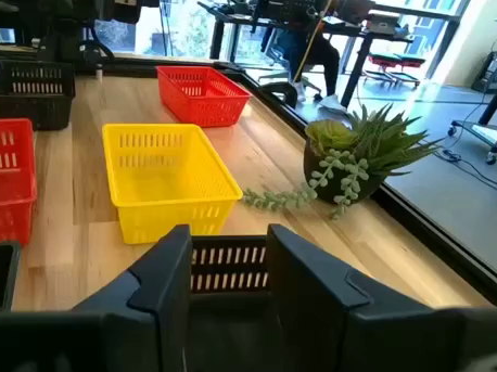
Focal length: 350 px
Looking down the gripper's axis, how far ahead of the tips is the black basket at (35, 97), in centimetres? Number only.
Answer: 37
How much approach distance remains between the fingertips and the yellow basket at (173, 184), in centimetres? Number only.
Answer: 29
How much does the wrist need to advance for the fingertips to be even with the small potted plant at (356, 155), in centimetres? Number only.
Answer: 28
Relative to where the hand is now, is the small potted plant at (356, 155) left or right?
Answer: right
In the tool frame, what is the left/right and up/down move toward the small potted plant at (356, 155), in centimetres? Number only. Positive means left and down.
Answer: -16, 6
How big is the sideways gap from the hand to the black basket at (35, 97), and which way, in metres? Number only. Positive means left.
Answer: 0.22
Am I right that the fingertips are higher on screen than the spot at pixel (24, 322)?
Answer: yes
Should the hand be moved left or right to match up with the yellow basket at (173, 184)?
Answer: left
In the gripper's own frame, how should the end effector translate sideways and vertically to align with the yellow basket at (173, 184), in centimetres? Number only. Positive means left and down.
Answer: 4, 10
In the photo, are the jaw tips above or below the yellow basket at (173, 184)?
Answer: below
